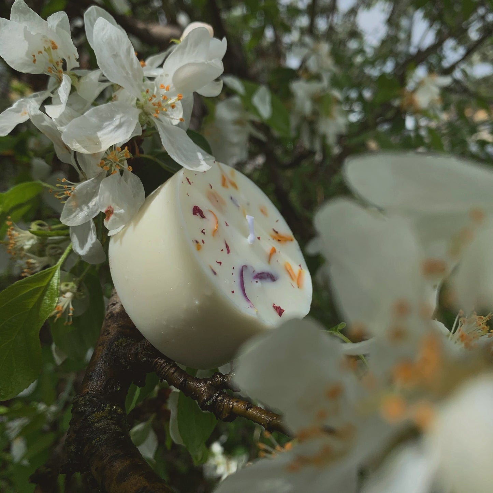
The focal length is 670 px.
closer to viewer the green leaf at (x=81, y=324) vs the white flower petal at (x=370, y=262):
The white flower petal
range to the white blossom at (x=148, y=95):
181 millimetres
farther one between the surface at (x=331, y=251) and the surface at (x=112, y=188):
The surface at (x=112, y=188)
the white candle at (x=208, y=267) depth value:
161 millimetres
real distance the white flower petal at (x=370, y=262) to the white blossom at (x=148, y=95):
92 millimetres
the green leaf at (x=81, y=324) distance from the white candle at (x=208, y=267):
68 millimetres
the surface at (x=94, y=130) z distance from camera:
169 millimetres
